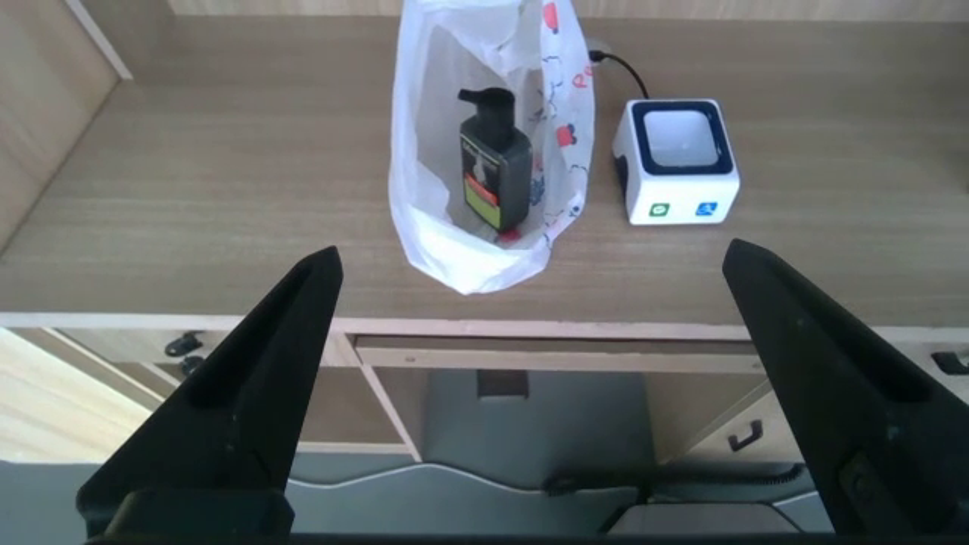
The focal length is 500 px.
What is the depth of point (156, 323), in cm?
43.6
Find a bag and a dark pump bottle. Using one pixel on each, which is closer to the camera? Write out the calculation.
Bag: pixel (476, 44), depth ≈ 57.6 cm
Dark pump bottle: pixel (495, 146), depth ≈ 40.4 cm
Compare the depths: 40.4 < 57.6
Answer: dark pump bottle
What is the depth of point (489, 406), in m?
1.108
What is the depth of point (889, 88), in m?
0.609
